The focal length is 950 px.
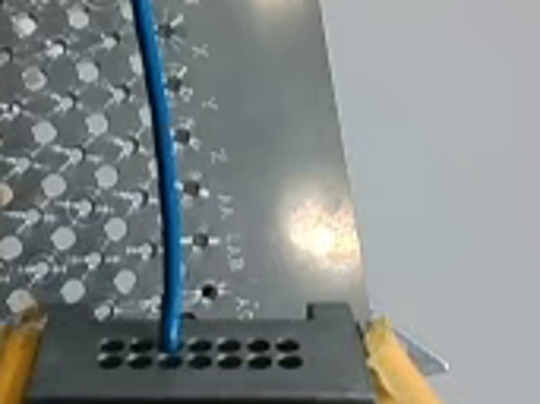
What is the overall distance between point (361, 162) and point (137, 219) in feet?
0.316

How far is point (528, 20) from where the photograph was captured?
40.7cm

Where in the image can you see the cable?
(150, 71)

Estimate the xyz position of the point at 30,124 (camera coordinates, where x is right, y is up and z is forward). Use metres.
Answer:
(-0.088, 0.028, 0.343)

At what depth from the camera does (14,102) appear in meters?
0.342

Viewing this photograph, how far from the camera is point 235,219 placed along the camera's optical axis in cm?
36.1

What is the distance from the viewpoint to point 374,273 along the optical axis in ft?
1.284

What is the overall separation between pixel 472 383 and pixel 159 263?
144 mm

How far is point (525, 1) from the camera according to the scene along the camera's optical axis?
40.6 centimetres

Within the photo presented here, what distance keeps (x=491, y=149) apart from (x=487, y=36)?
4.6 centimetres

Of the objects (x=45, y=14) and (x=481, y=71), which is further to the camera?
(x=481, y=71)

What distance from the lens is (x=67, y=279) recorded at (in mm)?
345

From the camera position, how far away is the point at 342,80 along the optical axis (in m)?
0.385

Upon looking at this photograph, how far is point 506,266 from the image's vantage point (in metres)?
0.407

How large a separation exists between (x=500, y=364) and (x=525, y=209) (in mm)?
65

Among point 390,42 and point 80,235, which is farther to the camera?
point 390,42

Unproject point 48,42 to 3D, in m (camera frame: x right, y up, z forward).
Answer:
(-0.081, 0.059, 0.345)
